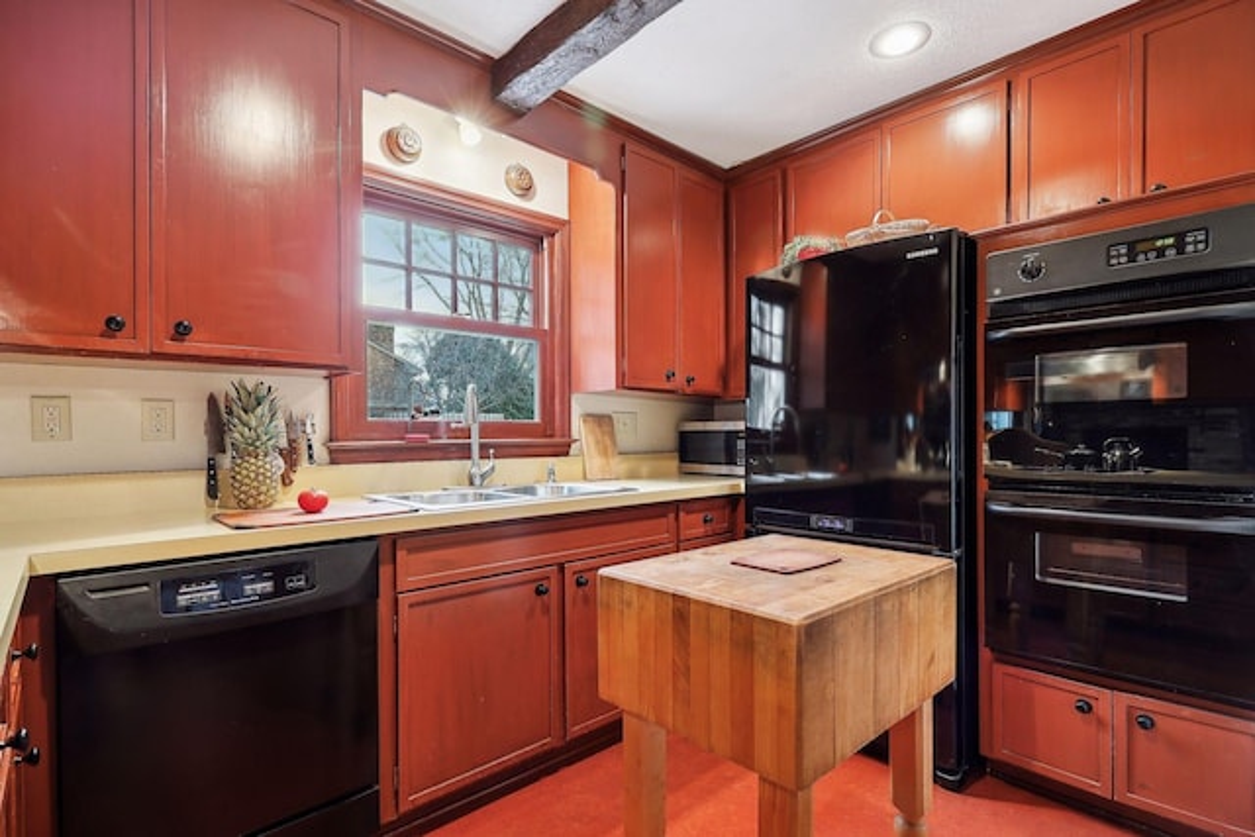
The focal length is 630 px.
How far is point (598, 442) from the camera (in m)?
2.955
